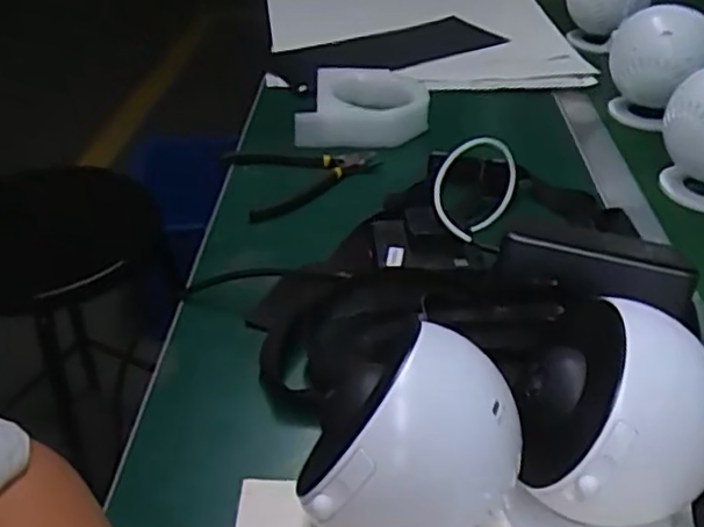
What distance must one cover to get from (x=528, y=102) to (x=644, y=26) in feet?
0.508

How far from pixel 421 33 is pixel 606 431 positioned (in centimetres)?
82.4

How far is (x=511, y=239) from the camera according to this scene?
0.502m

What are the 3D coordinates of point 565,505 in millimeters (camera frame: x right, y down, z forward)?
(99, 112, 337)

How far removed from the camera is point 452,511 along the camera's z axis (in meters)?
0.304

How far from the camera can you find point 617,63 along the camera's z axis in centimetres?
80.9

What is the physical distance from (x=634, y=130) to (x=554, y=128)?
90 millimetres

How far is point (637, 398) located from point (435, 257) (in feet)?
0.738

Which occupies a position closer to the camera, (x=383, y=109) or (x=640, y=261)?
(x=640, y=261)

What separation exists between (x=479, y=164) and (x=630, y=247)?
0.203 metres

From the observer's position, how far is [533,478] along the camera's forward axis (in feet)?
1.107

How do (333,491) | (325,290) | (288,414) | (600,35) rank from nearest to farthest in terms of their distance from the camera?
(333,491) < (288,414) < (325,290) < (600,35)

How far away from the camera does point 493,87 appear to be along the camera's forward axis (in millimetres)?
870

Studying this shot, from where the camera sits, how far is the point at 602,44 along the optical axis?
3.283 ft

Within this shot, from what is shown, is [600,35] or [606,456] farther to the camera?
[600,35]

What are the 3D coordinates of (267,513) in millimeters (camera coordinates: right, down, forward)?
(-45, 133, 386)

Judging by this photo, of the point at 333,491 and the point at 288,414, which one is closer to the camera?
the point at 333,491

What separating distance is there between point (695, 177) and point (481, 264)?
292 mm

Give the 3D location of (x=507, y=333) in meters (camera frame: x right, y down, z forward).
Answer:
(0.102, 0.046, 0.476)

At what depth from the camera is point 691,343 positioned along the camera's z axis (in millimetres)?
336

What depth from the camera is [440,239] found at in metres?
0.532

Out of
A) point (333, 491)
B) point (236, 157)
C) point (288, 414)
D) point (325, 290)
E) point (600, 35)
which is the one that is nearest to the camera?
point (333, 491)

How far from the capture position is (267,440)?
428 mm
